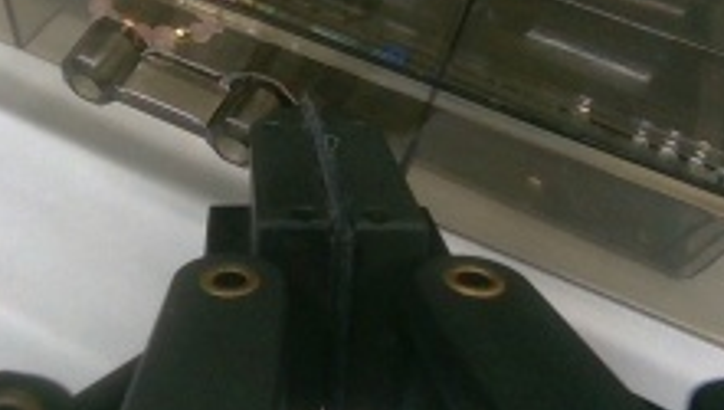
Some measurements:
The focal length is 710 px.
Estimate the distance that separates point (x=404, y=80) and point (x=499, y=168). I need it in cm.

Straight line: 1.9 centimeters.

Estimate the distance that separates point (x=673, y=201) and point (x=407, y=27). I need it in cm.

Straight line: 9.0 centimeters.

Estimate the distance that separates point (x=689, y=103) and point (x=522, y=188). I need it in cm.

Straight line: 8.2 centimeters.

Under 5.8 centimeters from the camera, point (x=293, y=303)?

no

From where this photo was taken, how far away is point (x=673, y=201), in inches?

Its depth is about 3.9 inches.

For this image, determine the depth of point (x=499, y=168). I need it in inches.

I'd estimate 4.2 inches.

